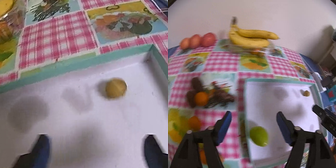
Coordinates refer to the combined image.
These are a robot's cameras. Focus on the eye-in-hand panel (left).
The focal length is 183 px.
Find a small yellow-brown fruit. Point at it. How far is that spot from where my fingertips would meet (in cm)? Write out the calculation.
Where the fingertips would meet: at (96, 141), depth ≈ 12.9 cm
Small yellow-brown fruit: at (115, 88), depth ≈ 20.7 cm
Forward = object depth − fingertip depth = 20.7 − 12.9 = 7.8 cm
Right of the fingertips ≈ 2.2 cm
Down from the fingertips ≈ -3.9 cm
Total distance = √(forward² + right² + down²) = √(7.8² + 2.2² + (-3.9)²) = 9.0 cm
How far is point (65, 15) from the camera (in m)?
0.33
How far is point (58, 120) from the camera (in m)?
0.21
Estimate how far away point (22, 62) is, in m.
0.26
